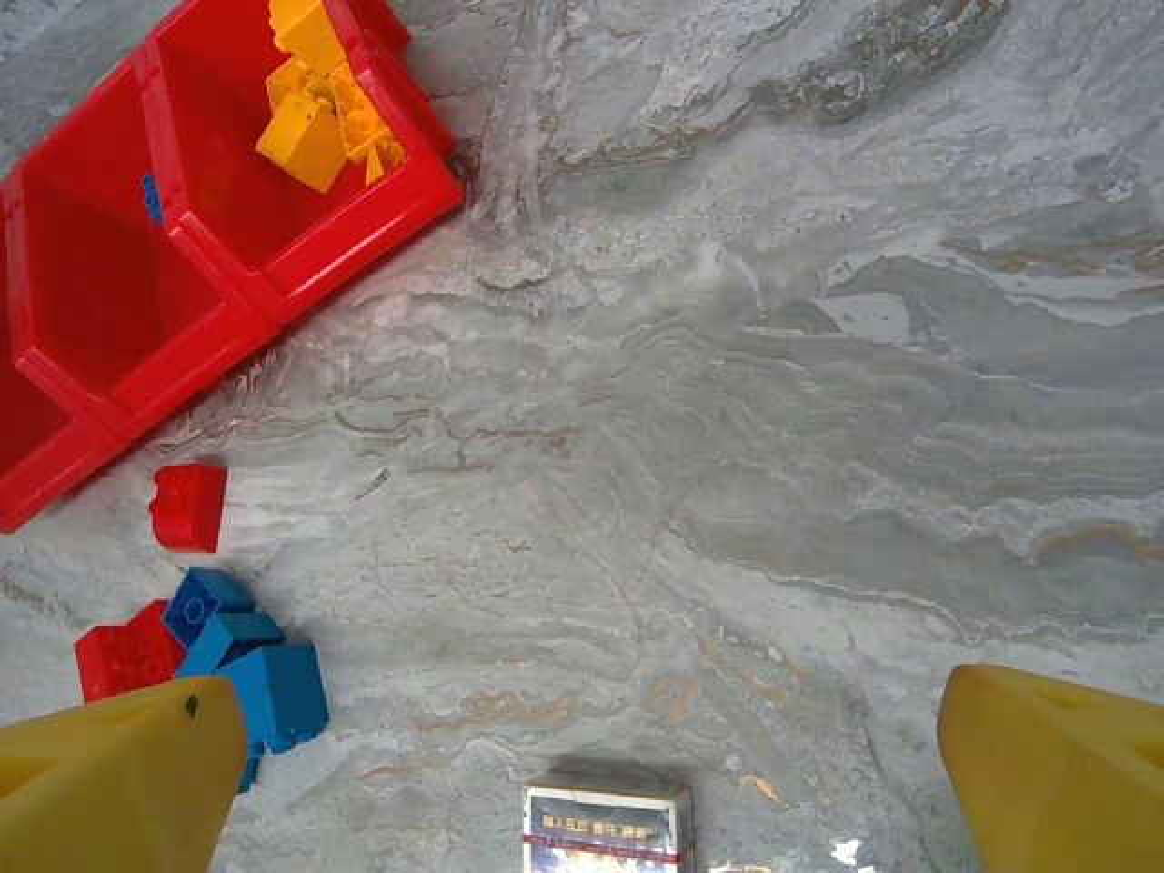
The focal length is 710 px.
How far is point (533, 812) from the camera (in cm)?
25.9
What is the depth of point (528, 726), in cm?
28.8
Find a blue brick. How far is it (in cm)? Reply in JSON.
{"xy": [208, 592], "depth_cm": 35.3}
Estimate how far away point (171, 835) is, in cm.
7.9
